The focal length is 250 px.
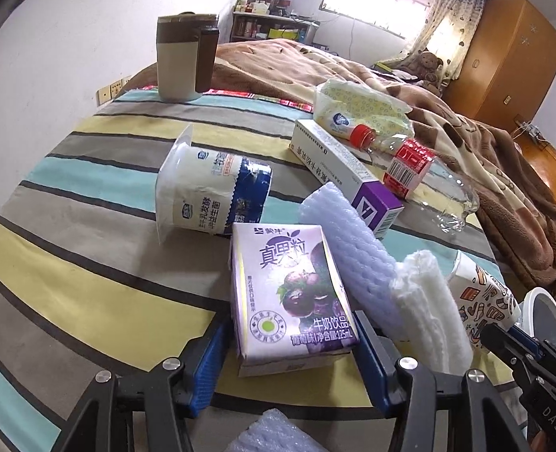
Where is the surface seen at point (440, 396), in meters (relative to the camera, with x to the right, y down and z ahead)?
(0.054, 0.055, 0.053)

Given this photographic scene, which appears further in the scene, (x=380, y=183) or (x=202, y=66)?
(x=202, y=66)

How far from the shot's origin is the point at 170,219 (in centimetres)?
12.8

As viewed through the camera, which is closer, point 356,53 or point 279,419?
point 279,419

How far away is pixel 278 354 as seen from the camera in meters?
0.08

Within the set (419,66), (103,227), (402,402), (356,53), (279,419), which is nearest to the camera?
(402,402)

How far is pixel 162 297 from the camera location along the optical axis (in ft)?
0.41

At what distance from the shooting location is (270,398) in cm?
10.1

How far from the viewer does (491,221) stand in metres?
0.40

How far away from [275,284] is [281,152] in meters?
0.17

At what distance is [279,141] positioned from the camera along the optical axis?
0.851ft

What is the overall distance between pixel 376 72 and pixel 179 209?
1.63 m

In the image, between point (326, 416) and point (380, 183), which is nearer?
point (326, 416)

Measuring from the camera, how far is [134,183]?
180mm

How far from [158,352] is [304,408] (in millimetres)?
82

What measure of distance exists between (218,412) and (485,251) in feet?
1.05

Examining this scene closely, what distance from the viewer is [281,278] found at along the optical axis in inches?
4.07

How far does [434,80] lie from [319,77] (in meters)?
1.91

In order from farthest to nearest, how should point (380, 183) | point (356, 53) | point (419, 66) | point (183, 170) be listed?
point (356, 53) → point (419, 66) → point (380, 183) → point (183, 170)

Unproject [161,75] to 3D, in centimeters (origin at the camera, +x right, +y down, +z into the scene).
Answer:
(-16.1, -21.1, 26.6)

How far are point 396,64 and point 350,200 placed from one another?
2453 millimetres

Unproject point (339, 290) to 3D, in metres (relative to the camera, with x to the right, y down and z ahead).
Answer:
(0.027, 0.028, 0.103)

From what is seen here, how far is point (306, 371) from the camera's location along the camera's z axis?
4.48 inches
